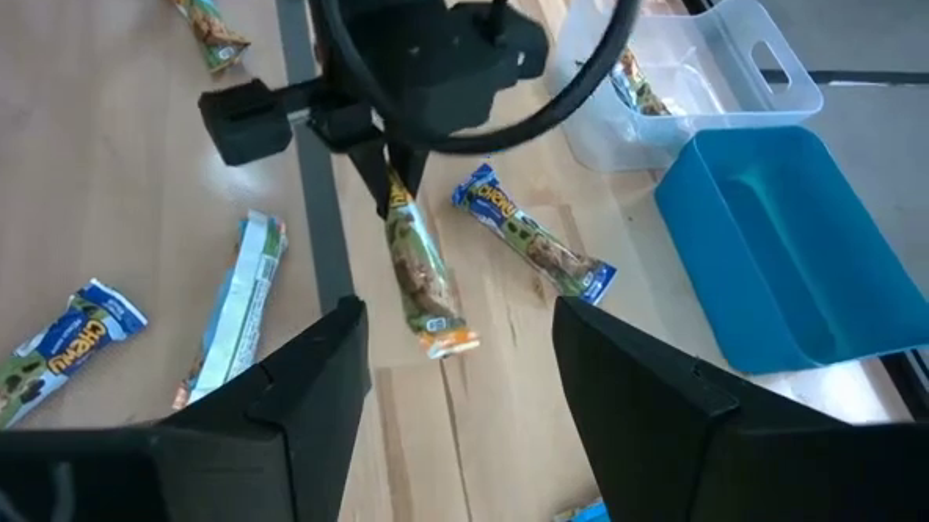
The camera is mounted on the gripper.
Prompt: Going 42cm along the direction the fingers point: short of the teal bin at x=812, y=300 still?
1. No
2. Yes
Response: 1

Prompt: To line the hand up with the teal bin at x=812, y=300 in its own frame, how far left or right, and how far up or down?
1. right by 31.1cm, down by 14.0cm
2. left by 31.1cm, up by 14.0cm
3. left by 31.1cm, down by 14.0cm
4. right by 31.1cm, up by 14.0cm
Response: 1

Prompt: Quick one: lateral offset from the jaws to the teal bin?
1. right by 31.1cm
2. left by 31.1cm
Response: 1

